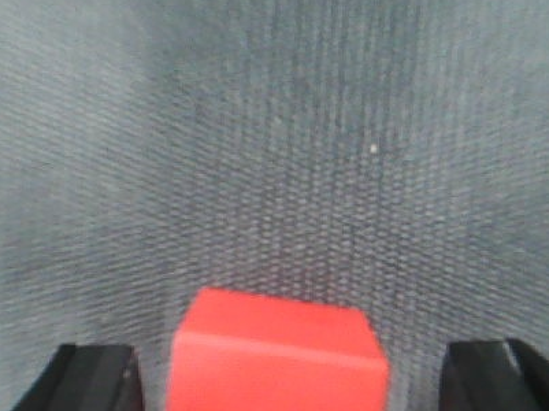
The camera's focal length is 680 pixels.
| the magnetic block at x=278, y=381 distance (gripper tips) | 21 mm |
